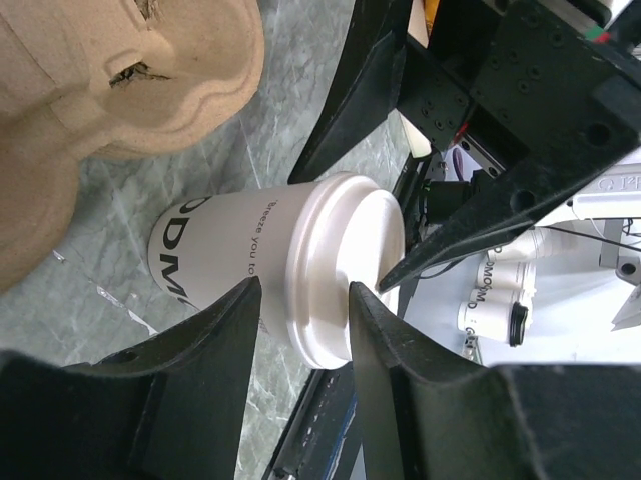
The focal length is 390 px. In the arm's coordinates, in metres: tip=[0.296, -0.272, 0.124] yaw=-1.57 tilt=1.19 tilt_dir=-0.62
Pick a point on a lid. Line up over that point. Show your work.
Lid: pixel (348, 239)
Spot straight below the gripper: (303, 289)
Offset right in the image: about 0.013 m
Offset up in the image: about 0.019 m
Image right, in the arm's axes = (cos(yaw), sin(yaw)) = (cos(-1.57), sin(-1.57)) = (0.001, -1.000)
Image up, in the arm's axes = (-sin(yaw), cos(yaw)) = (1.000, 0.001)
Move = offset right * image right + offset up * image up = 0.013 * (0.001, -1.000) + 0.019 * (1.000, 0.001) = (0.019, -0.013) m
Goal = tip + move = (0.296, -0.272) + (0.019, -0.013) = (0.315, -0.285) m
Distance to move = sqrt(0.019^2 + (-0.013)^2) = 0.023 m
Lined up already (within 0.02 m)? 0.023 >= 0.02, so no
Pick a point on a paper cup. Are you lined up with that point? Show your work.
Paper cup: pixel (316, 237)
Spot straight below the gripper: (303, 289)
Offset right in the image: about 0.002 m
Offset up in the image: about 0.020 m
Image right, in the arm's axes = (cos(yaw), sin(yaw)) = (cos(-1.57), sin(-1.57)) = (0.001, -1.000)
Image up, in the arm's axes = (-sin(yaw), cos(yaw)) = (1.000, 0.001)
Move = offset right * image right + offset up * image up = 0.002 * (0.001, -1.000) + 0.020 * (1.000, 0.001) = (0.020, -0.002) m
Goal = tip + move = (0.296, -0.272) + (0.020, -0.002) = (0.316, -0.274) m
Distance to move = sqrt(0.020^2 + (-0.002)^2) = 0.02010 m
Lined up (within 0.02 m)? 0.02010 >= 0.02, so no
